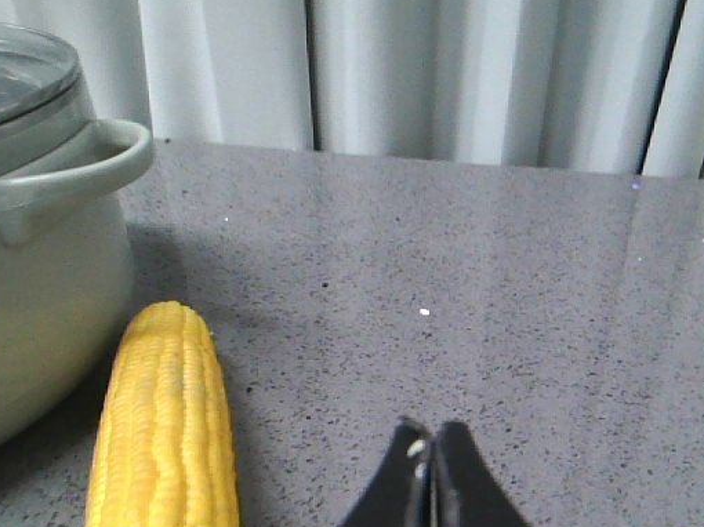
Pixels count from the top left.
Counting only the direction the gripper points, the pot at (x=57, y=162) is ahead of the jaw tips by 16 centimeters.
For the jaws to point directly at the pot at (x=57, y=162), the camera frame direction is up.
To bring the tool in line with the pot at (x=57, y=162), nudge it left.
